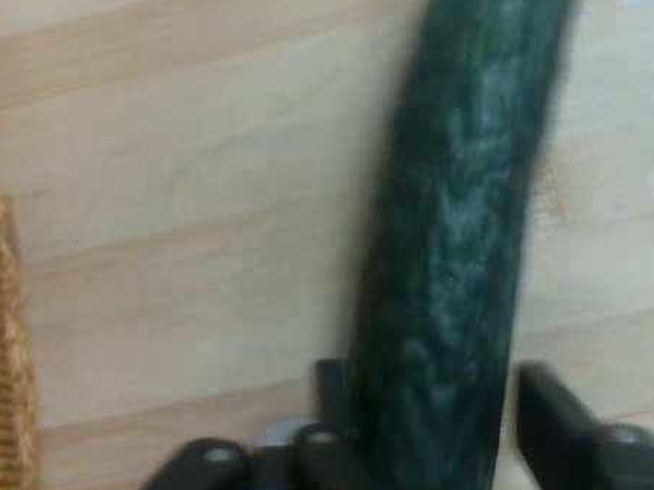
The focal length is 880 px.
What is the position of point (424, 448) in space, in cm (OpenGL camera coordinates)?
(1.9, -3.9, -17.1)

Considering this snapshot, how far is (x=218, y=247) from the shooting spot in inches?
9.52

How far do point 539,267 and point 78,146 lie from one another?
0.13 metres

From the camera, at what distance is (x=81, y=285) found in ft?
0.80

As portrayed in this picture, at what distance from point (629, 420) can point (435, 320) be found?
3.03 inches

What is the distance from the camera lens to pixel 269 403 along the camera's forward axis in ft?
0.76

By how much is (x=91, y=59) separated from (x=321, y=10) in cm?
6.9

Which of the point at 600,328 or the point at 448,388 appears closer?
the point at 448,388

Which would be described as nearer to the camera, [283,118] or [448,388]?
[448,388]

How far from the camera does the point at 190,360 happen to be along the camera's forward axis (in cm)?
23.6

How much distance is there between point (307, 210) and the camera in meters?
0.24

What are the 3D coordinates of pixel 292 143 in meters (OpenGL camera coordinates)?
(-0.010, 0.028, -0.246)

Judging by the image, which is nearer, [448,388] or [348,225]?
[448,388]

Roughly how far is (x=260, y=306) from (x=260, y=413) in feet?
0.09

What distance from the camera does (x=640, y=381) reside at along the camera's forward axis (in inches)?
8.80

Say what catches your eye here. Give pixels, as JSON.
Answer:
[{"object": "cucumber", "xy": [464, 235]}]

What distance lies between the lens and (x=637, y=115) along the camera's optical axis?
237 mm

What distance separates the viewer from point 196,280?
0.24 m
